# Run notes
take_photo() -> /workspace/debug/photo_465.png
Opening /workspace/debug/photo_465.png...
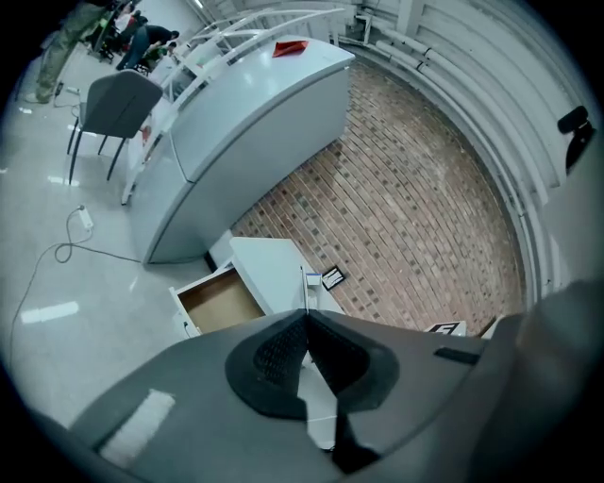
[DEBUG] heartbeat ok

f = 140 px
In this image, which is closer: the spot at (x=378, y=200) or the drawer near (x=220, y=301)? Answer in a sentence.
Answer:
I'd say the drawer near (x=220, y=301).
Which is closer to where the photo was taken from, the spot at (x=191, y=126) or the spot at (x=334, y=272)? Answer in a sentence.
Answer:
It's the spot at (x=191, y=126).
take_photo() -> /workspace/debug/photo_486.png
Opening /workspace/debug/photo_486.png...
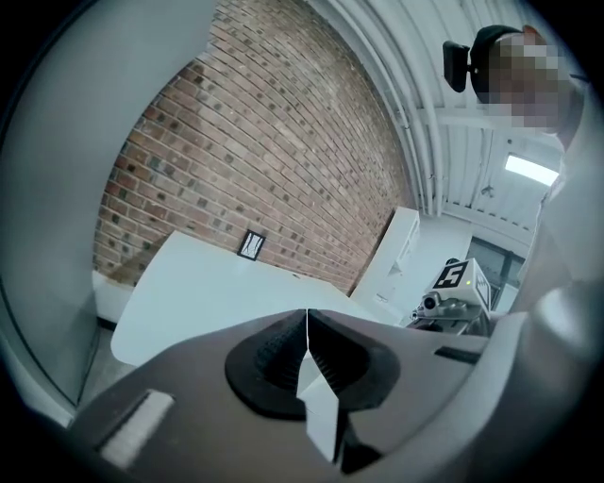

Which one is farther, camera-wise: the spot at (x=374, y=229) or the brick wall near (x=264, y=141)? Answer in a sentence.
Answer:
The spot at (x=374, y=229) is farther.
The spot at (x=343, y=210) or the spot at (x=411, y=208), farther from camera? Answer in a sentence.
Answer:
The more distant is the spot at (x=411, y=208).
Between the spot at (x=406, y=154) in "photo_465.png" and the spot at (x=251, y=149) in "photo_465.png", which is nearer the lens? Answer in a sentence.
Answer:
The spot at (x=251, y=149) in "photo_465.png" is the nearer one.
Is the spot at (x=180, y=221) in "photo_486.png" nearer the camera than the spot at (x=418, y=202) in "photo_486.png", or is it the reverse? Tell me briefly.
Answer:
The spot at (x=180, y=221) in "photo_486.png", it seems.
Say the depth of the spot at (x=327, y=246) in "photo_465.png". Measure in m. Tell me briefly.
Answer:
About 0.958 m.
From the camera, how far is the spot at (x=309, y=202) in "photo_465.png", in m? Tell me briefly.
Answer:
Around 0.978 m.
